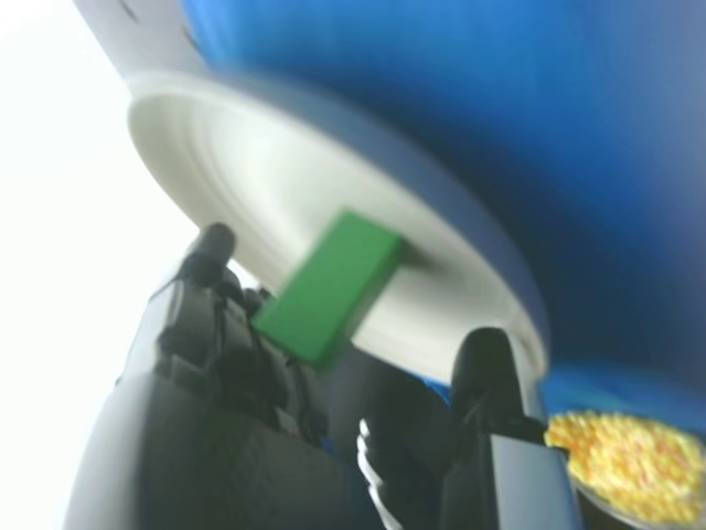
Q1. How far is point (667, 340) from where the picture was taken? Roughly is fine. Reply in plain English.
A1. Roughly 4 in from the viewpoint.

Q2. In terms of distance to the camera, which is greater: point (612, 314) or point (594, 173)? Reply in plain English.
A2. Probably point (612, 314).

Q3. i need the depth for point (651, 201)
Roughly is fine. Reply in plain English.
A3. It's about 3 in away.

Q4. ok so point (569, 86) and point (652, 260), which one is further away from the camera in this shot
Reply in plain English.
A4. Point (652, 260) is deeper.

